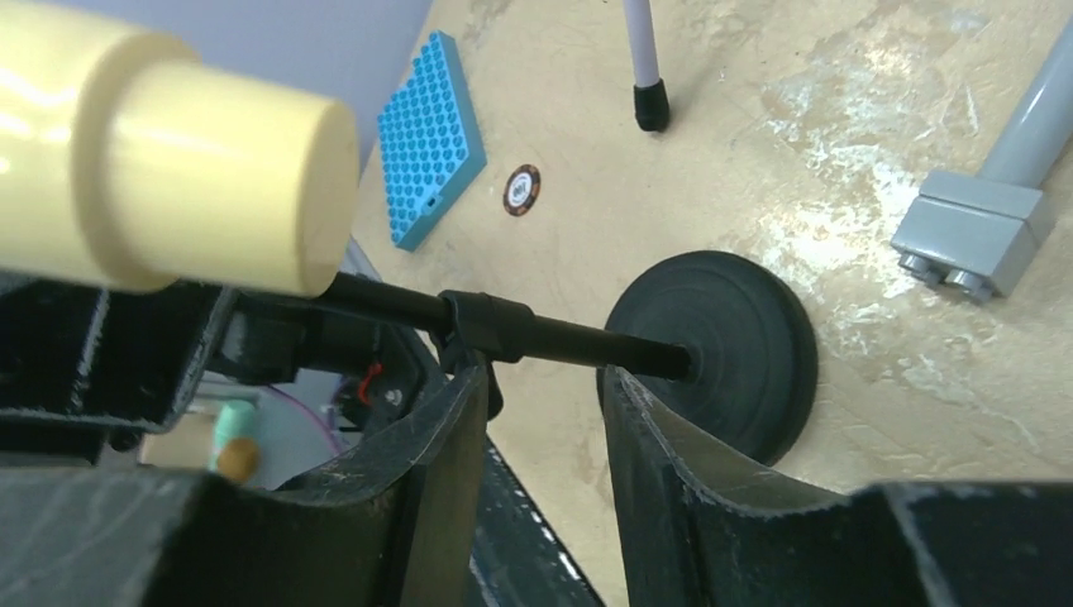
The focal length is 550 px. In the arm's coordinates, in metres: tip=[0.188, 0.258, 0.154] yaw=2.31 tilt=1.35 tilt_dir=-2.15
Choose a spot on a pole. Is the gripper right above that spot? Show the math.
Pole: at (570, 339)
Spot straight below the gripper: (786, 460)
Gap right in the image ~ -0.022 m
Gap up in the image ~ 0.035 m
Image right, in the arm's axes = (cos(yaw), sin(yaw)) = (cos(2.31), sin(2.31)) = (-0.674, 0.739)
Image up, in the arm's axes = (-sin(yaw), cos(yaw)) = (-0.739, -0.674)
Move = gap right * image right + gap up * image up = -0.022 * (-0.674, 0.739) + 0.035 * (-0.739, -0.674) = (-0.011, -0.040) m
Target = tip + move = (0.188, 0.258) + (-0.011, -0.040) = (0.177, 0.218) m
Distance to move = sqrt((-0.011)**2 + (-0.040)**2) = 0.041 m
Lined up (within 0.02 m)? 0.041 >= 0.02, so no
